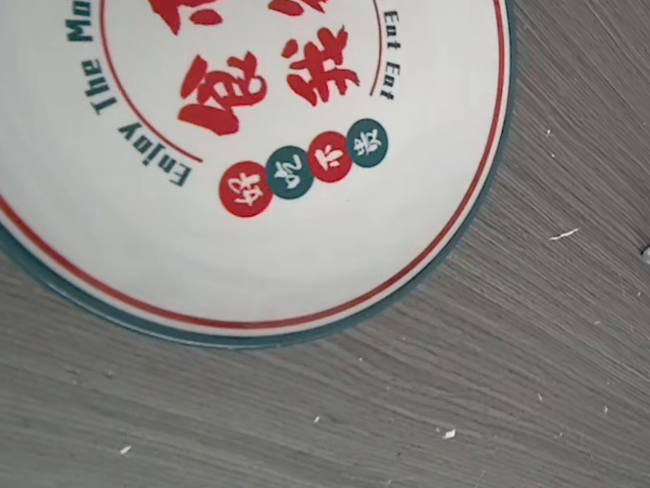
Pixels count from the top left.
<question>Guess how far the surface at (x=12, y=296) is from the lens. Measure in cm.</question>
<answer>The surface at (x=12, y=296) sits about 24.3 cm away.</answer>
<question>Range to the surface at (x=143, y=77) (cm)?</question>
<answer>The camera is 22.3 cm from the surface at (x=143, y=77).</answer>
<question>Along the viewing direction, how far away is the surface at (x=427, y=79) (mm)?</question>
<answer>I'd estimate 261 mm.</answer>
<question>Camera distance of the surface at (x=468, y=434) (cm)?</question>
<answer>I'd say 33.0 cm.</answer>
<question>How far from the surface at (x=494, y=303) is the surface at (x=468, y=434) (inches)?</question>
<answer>Roughly 2.4 in in a straight line.</answer>
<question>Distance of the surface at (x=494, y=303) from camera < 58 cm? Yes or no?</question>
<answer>yes</answer>
